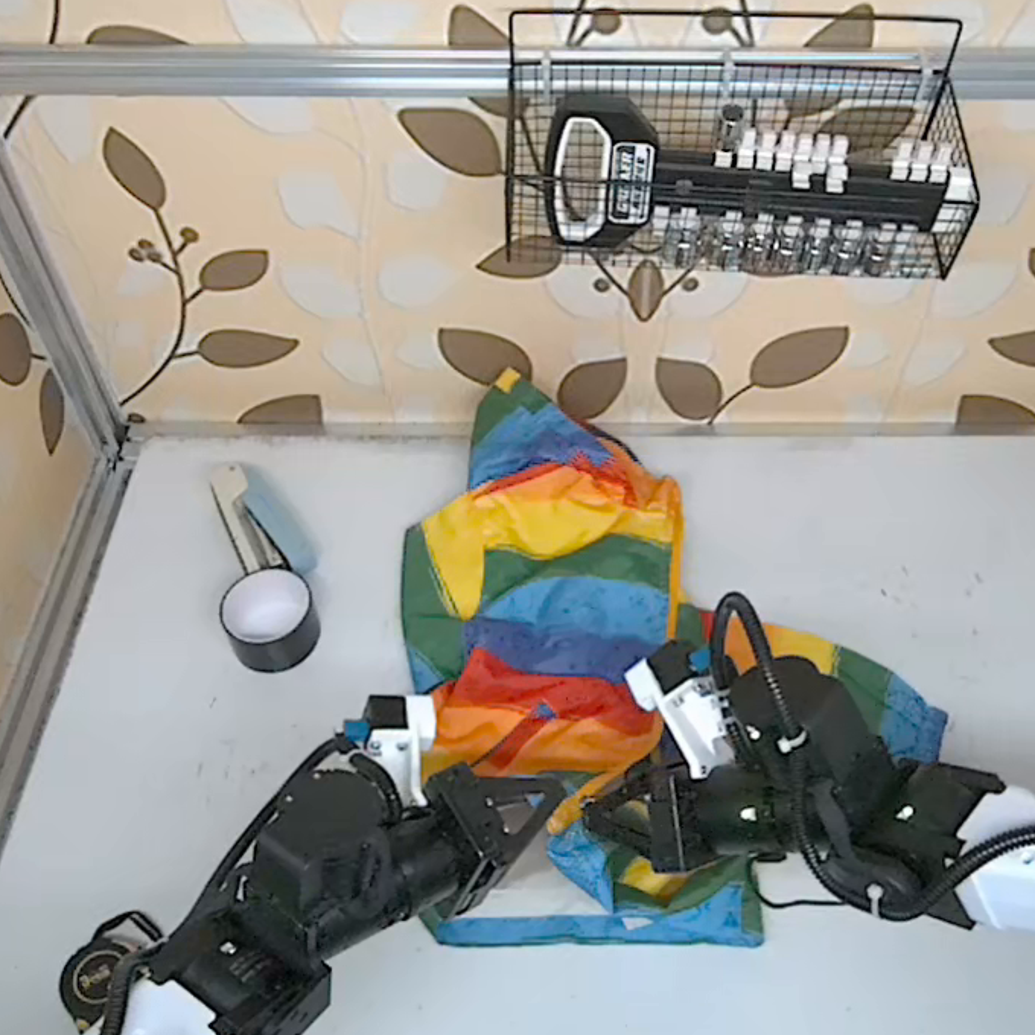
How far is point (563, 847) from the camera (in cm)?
77.6
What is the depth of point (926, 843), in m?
0.601
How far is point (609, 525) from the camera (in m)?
1.094
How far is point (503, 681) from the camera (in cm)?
97.2
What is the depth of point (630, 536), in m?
1.081
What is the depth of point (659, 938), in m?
0.878
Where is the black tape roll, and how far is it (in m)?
(268, 617), 1.077 m
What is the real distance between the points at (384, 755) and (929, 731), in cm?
49.5
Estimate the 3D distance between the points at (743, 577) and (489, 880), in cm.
47.7
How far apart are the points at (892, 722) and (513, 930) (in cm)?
37.6
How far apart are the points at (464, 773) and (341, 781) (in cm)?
10.0
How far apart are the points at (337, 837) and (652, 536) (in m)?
0.551
